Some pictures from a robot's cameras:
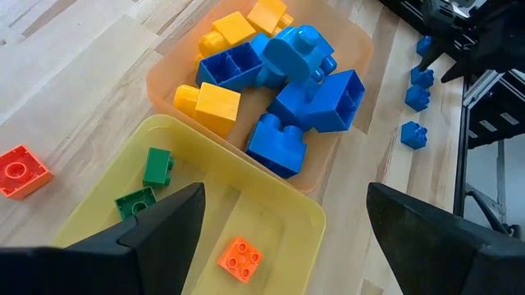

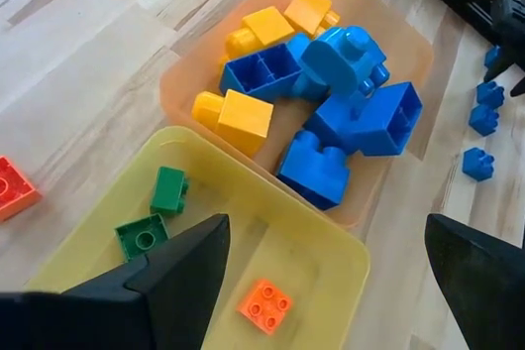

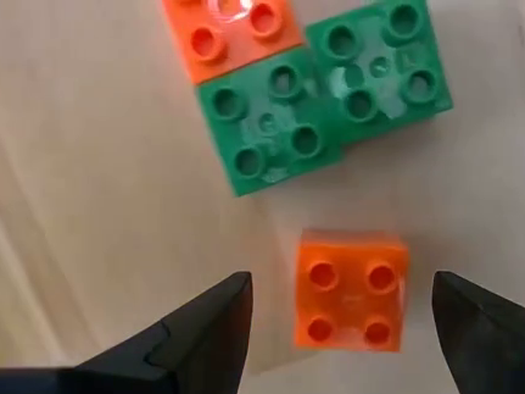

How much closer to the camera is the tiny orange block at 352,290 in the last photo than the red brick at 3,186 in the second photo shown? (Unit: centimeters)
9.9
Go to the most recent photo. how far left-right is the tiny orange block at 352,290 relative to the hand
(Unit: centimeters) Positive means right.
+0.2
